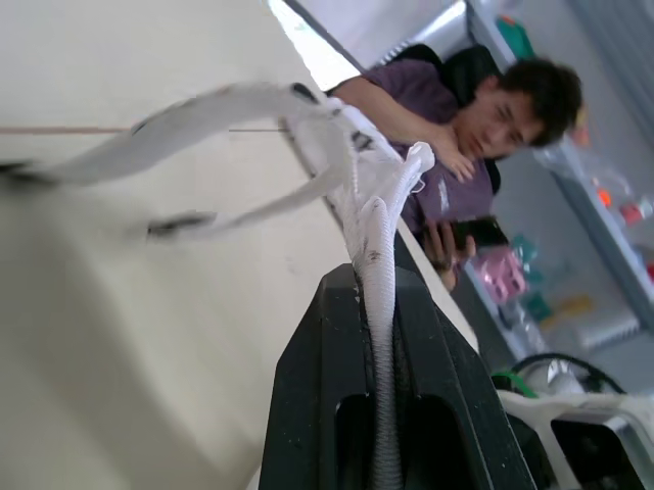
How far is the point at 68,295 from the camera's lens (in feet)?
0.431

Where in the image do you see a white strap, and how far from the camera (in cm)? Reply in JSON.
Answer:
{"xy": [376, 277], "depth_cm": 7.2}

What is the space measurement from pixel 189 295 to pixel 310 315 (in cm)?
11.9

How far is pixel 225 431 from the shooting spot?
15.4 centimetres

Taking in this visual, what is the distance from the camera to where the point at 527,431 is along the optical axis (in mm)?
189

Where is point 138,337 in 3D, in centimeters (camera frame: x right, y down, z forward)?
(-6.9, 3.3, 14.5)

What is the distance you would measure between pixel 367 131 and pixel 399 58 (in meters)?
1.111

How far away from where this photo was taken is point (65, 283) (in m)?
0.133

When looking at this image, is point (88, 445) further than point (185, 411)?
No

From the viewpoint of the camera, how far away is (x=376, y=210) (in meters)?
0.074

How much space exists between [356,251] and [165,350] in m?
0.105

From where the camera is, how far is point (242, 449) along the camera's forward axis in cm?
15.6

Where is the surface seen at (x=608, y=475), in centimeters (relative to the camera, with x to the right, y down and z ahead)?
(11.8, 9.7, 16.8)

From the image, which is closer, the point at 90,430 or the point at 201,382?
the point at 90,430

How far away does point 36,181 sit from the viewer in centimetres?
14.1

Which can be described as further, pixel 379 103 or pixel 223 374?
pixel 379 103

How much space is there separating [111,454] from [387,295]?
0.103 m

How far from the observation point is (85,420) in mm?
117
